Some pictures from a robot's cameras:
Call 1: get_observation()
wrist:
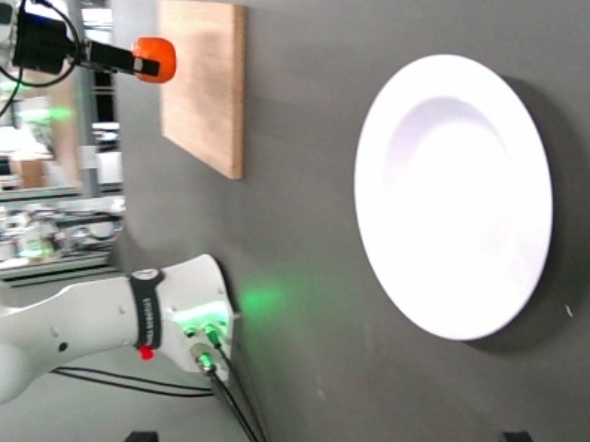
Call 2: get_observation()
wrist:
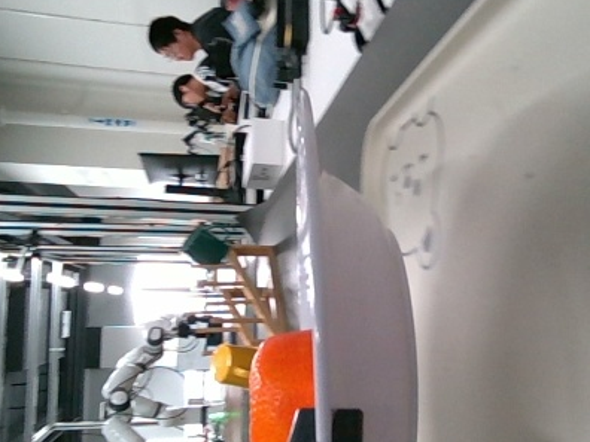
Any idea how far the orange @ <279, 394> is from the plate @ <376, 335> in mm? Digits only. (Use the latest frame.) 63
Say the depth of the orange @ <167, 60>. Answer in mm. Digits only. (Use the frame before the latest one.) 891
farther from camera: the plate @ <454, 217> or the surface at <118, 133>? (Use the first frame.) surface at <118, 133>
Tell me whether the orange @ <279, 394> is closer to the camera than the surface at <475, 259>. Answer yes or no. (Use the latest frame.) Yes
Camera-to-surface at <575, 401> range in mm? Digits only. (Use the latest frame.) 177
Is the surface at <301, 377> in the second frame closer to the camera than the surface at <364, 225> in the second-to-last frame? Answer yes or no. Yes
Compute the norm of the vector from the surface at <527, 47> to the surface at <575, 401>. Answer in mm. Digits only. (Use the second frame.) 134
